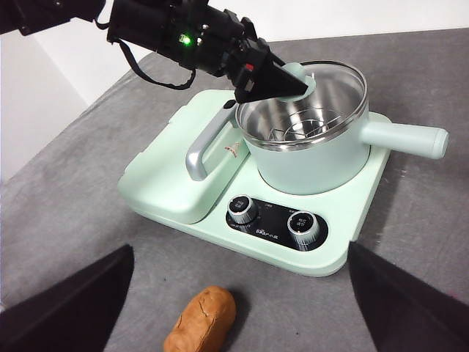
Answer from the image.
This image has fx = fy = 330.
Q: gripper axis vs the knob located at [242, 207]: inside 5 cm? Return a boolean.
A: False
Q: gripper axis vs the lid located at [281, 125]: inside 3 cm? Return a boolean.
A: False
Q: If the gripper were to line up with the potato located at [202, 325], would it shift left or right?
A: Left
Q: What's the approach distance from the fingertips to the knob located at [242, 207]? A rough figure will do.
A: Approximately 26 cm
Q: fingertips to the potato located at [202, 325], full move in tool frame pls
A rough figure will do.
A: Left: 4 cm, down: 20 cm, forward: 17 cm
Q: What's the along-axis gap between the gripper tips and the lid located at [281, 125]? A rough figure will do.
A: Approximately 32 cm
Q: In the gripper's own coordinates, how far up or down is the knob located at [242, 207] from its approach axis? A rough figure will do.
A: Down: 11 cm
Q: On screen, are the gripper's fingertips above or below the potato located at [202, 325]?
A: Above
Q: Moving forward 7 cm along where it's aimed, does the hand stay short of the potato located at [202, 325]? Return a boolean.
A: True
